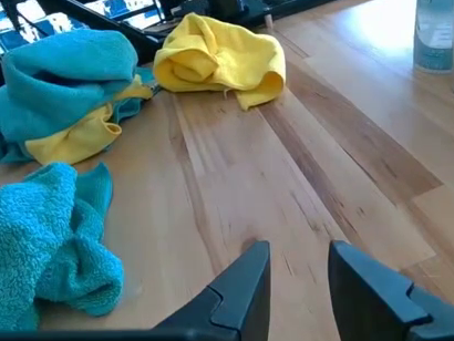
In the wrist view, how should the gripper be shifted to sit in line with the yellow towel at (213, 57)?
A) 0.081 meters left, 0.059 meters up
B) 0.081 meters right, 0.059 meters up
C) 0.081 meters left, 0.059 meters down
D) 0.081 meters right, 0.059 meters down
A) 0.081 meters left, 0.059 meters up
Need to align with the teal towel at (68, 71): what's my horizontal and vertical correction?
A) 0.219 meters right, 0.045 meters down
B) 0.219 meters left, 0.045 meters up
C) 0.219 meters right, 0.045 meters up
D) 0.219 meters left, 0.045 meters down
B) 0.219 meters left, 0.045 meters up
How should the jaws travel relative to themselves to get to the bottle at (442, 53)?
A) 0.165 meters right, 0.062 meters down, 0.300 meters forward
B) 0.165 meters right, 0.062 meters up, 0.300 meters forward
C) 0.165 meters left, 0.062 meters up, 0.300 meters forward
D) 0.165 meters left, 0.062 meters down, 0.300 meters forward
B) 0.165 meters right, 0.062 meters up, 0.300 meters forward
The yellow towel at (213, 57) — how far ahead of the fingertips along the approach axis?
A) 0.245 meters
B) 0.360 meters
B) 0.360 meters
What's the forward offset of the teal towel at (68, 71) from the fingertips along the tool axis?
A) 0.151 meters
B) 0.288 meters
B) 0.288 meters
